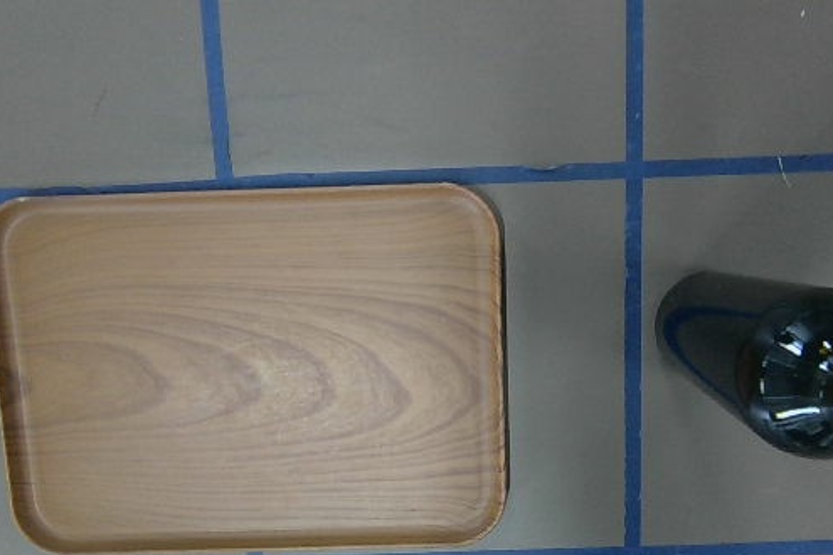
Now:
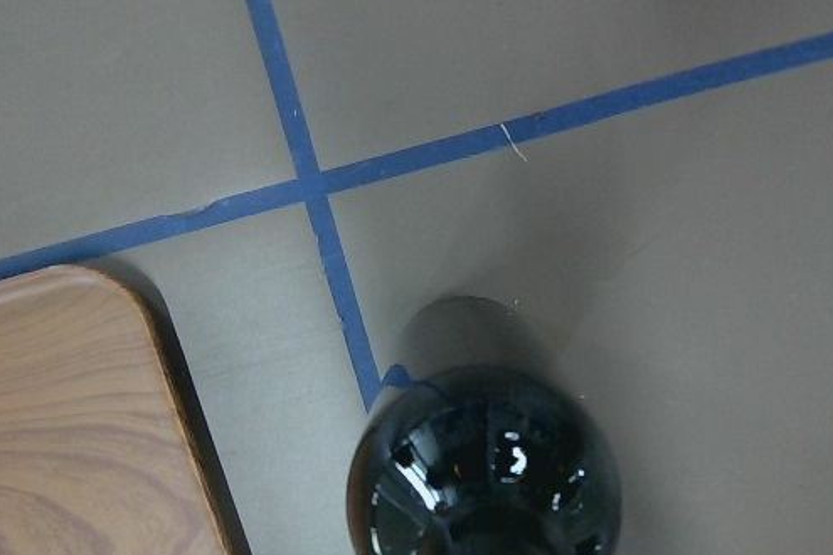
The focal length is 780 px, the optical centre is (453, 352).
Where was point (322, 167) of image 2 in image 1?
[645, 158]
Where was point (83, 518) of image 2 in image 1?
[395, 374]
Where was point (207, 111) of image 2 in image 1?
[576, 101]
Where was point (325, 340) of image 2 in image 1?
[610, 282]
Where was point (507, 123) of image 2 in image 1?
[783, 157]
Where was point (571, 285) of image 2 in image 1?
[796, 281]
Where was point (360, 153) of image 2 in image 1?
[674, 154]
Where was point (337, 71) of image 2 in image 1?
[675, 94]
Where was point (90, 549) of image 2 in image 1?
[392, 399]
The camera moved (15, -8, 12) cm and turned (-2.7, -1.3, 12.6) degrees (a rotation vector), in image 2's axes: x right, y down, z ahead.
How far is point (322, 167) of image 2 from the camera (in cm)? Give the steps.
In image 1: (645, 158)
Lens distortion: small
With the camera's turn undone = (645, 158) rotated by (2.7, 1.3, -12.6) degrees = (615, 77)
Disparity in x = 615 - 322 = 293 px
Pixels from centre = 615 - 453 = 162 px
Depth = (focal length * move right - pixels from centre * move ahead) / disparity = (780 * 15 - 162 * 12) / 293 = (11700 - 1944) / 293 = 9756 / 293 = 33.3 cm
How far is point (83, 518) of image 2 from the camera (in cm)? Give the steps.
In image 1: (395, 374)
Lens distortion: small
With the camera's turn undone = (395, 374) rotated by (2.7, 1.3, -12.6) degrees = (415, 348)
Disparity in x = 415 - 83 = 332 px
Pixels from centre = 415 - 453 = -38 px
Depth = (focal length * move right - pixels from centre * move ahead) / disparity = (780 * 15 - (-38) * 12) / 332 = (11700 - (-456)) / 332 = 12156 / 332 = 36.6 cm
